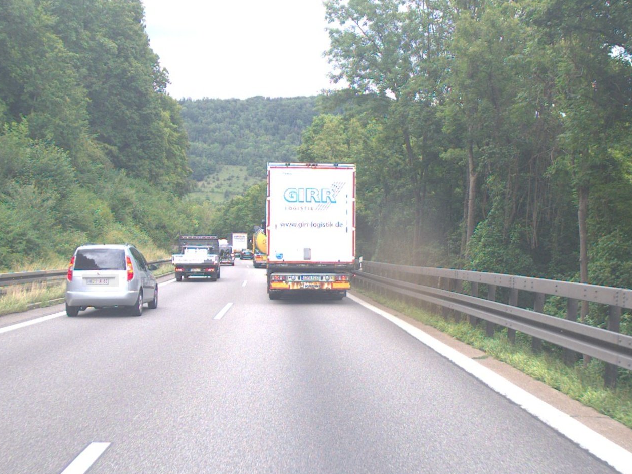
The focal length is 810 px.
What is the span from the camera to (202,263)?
38.8 metres

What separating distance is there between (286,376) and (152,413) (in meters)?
2.45

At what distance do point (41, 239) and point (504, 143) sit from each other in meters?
19.3

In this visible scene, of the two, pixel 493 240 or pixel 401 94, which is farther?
pixel 401 94

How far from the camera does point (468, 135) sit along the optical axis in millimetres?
32396

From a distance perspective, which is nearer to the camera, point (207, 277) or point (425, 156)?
point (207, 277)

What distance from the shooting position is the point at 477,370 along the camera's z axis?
10.1 metres

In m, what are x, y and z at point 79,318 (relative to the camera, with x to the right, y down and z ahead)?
(-5.26, 1.73, 18.05)

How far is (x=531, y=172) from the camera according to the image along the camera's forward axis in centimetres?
2797

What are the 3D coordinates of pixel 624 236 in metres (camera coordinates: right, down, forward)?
(8.90, -0.01, 23.41)

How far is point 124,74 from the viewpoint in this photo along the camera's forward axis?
7782cm

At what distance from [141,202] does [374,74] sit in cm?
3434

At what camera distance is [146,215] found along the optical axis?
6770 cm

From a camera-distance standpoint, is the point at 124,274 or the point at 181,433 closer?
the point at 181,433

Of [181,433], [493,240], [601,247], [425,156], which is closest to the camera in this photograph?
[181,433]

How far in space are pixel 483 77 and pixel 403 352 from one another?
17640mm

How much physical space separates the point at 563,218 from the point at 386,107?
16167mm

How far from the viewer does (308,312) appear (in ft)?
64.6

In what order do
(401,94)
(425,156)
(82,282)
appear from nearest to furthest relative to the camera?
(82,282) → (401,94) → (425,156)

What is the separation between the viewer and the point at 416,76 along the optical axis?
135 feet

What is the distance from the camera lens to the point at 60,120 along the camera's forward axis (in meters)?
56.0

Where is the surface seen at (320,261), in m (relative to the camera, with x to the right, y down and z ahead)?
(0.12, 0.66, 22.72)

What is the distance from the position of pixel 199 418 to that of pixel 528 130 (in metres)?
22.6
